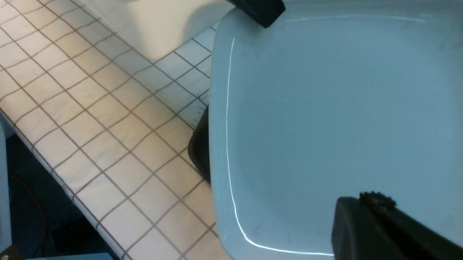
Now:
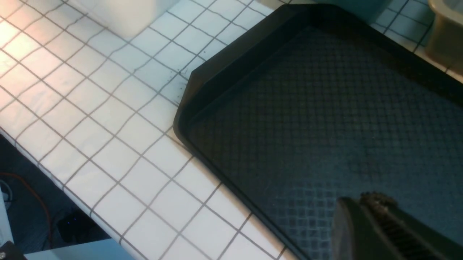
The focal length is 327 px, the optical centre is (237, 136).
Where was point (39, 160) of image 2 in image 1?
[53, 167]
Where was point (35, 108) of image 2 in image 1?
[56, 117]
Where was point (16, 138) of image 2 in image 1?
[34, 143]
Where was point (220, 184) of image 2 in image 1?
hidden
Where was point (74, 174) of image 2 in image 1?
[86, 185]
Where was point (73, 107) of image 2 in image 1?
[93, 120]
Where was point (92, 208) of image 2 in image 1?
[100, 220]
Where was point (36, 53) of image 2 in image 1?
[64, 65]
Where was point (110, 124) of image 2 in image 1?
[127, 140]
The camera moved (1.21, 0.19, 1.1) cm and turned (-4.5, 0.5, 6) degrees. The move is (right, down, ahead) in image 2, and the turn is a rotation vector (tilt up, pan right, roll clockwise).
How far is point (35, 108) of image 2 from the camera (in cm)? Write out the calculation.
In image 1: (56, 117)
Lens distortion: small
With the camera's turn undone = (56, 117) rotated by (4.5, -0.5, -6) degrees = (49, 110)
Parallax in x = 49 - 35 = 14 px
Pixels from centre = 49 - 237 = -188 px
Depth = (focal length * move right - pixels from centre * move ahead) / parallax = (327 * 1.21 - (-188) * 1.1) / 14 = (395.67 - (-206.8)) / 14 = 602.47 / 14 = 43.0 cm
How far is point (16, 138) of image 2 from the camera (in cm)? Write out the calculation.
In image 1: (34, 143)
Lens distortion: small
With the camera's turn undone = (34, 143) rotated by (4.5, -0.5, -6) degrees = (31, 139)
Parallax in x = 31 - 16 = 15 px
Pixels from centre = 31 - 237 = -206 px
Depth = (focal length * move right - pixels from centre * move ahead) / parallax = (327 * 1.21 - (-206) * 1.1) / 15 = (395.67 - (-226.6)) / 15 = 622.27 / 15 = 41.5 cm
